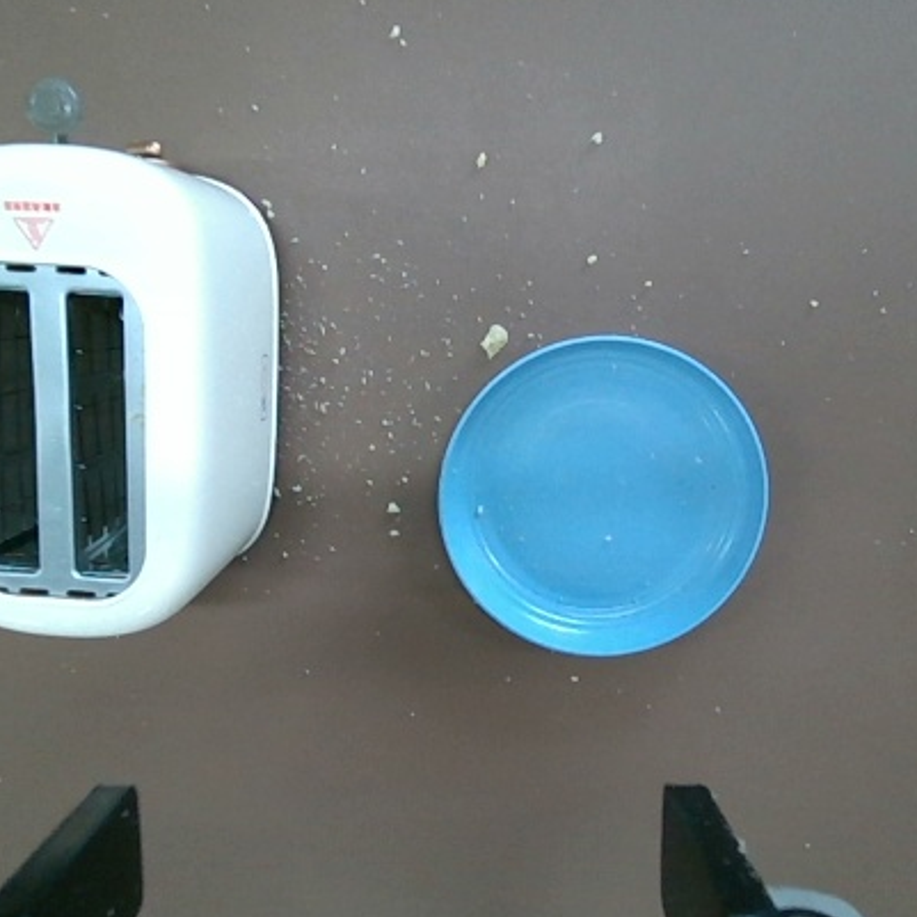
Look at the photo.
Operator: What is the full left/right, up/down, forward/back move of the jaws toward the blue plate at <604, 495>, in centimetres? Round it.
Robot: 10 centimetres to the right, then 1 centimetre up, then 39 centimetres forward
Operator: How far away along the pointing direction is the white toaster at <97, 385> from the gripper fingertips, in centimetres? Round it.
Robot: 26 centimetres
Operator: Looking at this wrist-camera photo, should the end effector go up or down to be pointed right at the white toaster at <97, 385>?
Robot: up
